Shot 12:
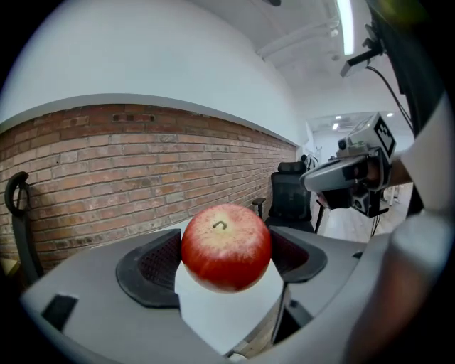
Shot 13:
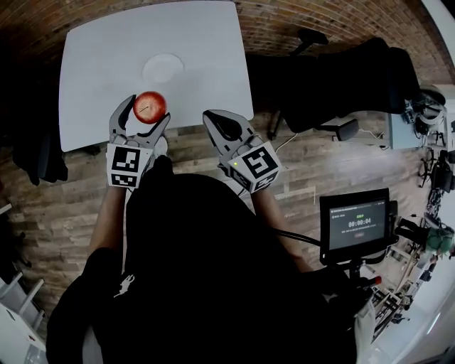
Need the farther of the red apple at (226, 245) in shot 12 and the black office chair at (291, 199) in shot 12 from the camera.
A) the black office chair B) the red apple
A) the black office chair
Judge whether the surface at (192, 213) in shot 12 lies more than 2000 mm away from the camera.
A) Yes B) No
B) No
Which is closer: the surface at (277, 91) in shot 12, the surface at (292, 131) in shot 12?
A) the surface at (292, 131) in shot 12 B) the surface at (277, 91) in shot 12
B) the surface at (277, 91) in shot 12
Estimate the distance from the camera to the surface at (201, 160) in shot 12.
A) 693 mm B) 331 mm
A) 693 mm
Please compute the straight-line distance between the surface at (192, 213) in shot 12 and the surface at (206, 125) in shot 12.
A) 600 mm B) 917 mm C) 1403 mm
A) 600 mm
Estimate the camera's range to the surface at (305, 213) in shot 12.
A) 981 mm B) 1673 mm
A) 981 mm
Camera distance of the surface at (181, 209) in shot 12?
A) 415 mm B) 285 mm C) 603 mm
C) 603 mm
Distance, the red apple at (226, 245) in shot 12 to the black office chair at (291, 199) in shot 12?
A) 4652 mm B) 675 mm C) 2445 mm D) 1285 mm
D) 1285 mm
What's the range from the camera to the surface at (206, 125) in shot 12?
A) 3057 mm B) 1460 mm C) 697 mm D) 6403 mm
C) 697 mm
